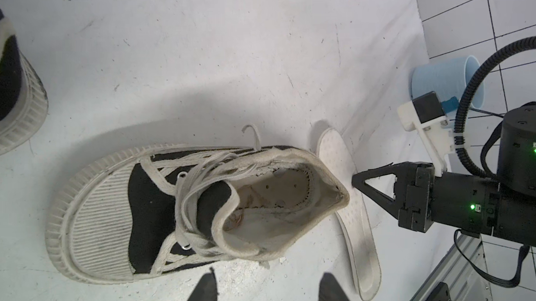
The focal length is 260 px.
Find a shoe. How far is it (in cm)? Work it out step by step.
Position in the image: (162, 209)
Opposite edges: (46, 228), (341, 183)
Span in pixels = sqrt((341 - 46)^2 + (228 - 183)^2) = 298 px
True span: about 23.0 cm
Distance from the camera = focal length * true span / span in pixels = 260 * 23.0 / 298 = 20.1 cm
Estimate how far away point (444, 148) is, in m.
0.301
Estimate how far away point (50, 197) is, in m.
0.193
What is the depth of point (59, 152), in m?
0.198
